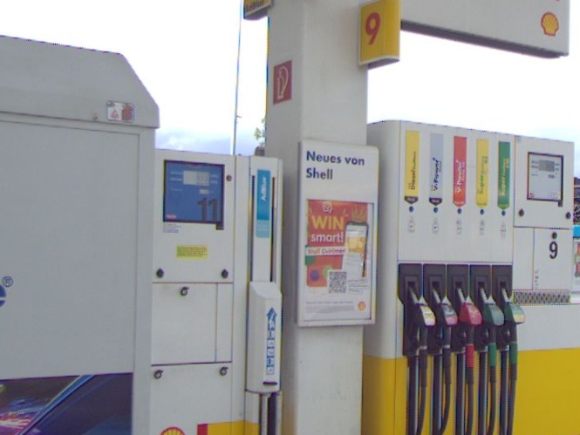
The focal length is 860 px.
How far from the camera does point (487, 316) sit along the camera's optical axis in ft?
15.1

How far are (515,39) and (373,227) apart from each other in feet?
5.25

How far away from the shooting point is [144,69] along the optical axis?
366 cm

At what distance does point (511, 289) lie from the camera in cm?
487

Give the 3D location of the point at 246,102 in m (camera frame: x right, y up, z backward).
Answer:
(-0.20, 0.51, -4.05)

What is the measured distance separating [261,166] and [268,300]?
1.99 ft

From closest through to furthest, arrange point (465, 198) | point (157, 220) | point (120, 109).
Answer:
point (120, 109)
point (157, 220)
point (465, 198)

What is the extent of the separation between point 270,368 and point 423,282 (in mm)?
901

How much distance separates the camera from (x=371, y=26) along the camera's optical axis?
433 centimetres

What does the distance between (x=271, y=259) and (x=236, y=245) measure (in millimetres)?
220

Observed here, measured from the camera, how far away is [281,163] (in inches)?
172

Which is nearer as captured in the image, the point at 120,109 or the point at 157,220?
the point at 120,109

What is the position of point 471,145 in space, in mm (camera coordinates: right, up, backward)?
(1004, 382, -4706)

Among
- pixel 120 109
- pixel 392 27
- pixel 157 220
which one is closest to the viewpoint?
pixel 120 109

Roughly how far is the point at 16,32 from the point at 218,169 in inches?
40.7

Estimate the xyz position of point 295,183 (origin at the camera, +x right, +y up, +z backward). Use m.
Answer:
(0.03, 0.16, -4.16)

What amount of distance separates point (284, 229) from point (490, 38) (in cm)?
177

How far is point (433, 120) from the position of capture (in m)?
4.53

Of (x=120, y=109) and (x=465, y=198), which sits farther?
(x=465, y=198)

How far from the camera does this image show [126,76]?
3642mm

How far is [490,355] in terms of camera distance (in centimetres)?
471

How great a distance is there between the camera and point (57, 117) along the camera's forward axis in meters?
3.46
